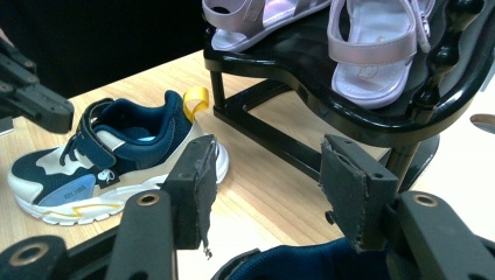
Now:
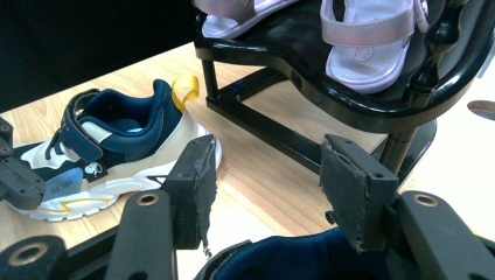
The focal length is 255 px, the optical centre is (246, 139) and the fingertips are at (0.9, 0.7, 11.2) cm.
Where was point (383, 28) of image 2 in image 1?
[387, 49]
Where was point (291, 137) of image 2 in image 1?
[295, 146]
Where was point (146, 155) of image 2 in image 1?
[157, 163]
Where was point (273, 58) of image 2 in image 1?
[280, 72]
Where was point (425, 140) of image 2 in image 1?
[428, 153]
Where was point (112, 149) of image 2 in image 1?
[125, 157]
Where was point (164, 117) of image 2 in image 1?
[175, 127]
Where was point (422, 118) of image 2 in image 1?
[424, 133]
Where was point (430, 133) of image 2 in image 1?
[432, 147]
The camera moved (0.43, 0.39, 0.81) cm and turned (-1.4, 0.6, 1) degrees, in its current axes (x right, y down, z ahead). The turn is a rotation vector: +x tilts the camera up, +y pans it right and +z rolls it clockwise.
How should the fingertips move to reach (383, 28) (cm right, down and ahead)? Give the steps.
Match in image 1: (387, 49)
Lens distortion: small
Without the rotation = (387, 49) rotated by (1.4, -0.6, -1) degrees = (383, 40)
Shift in y = 40 - 28 = 12 px
Pixels from centre = 40 - 139 = -99 px
Depth = (focal length * move down - pixels from centre * move ahead) / shift = (255 * 0.39 - (-99) * 0.81) / 12 = (99.45 - (-80.19)) / 12 = 179.64 / 12 = 15.0 cm
Right of the camera = (x - centre x) * depth / focal length = (383 - 246) * 15.0 / 255 = 8.1 cm
Down from the camera = (y - centre y) * depth / focal length = (28 - 139) * 15.0 / 255 = -6.5 cm
Offset = (right, down, depth) - fingertips = (8.1, -6.5, 15.0) - (0.9, 0.7, 11.2) = (7.2, -7.2, 3.8) cm
Between the fingers? no
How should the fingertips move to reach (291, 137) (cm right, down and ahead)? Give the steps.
Match in image 1: (295, 146)
Lens distortion: small
Without the rotation = (295, 146) rotated by (1.4, -0.6, -1) degrees = (292, 139)
Shift in y = 139 - 137 = 2 px, too small to triangulate
Depth by eye ~ 29.5 cm
Right of the camera = (x - centre x) * depth / focal length = (291 - 246) * 29.5 / 255 = 5.2 cm
Down from the camera = (y - centre y) * depth / focal length = (137 - 139) * 29.5 / 255 = -0.2 cm
Offset = (right, down, depth) - fingertips = (5.2, -0.2, 29.5) - (0.9, 0.7, 11.2) = (4.3, -0.9, 18.3) cm
Between the fingers? no
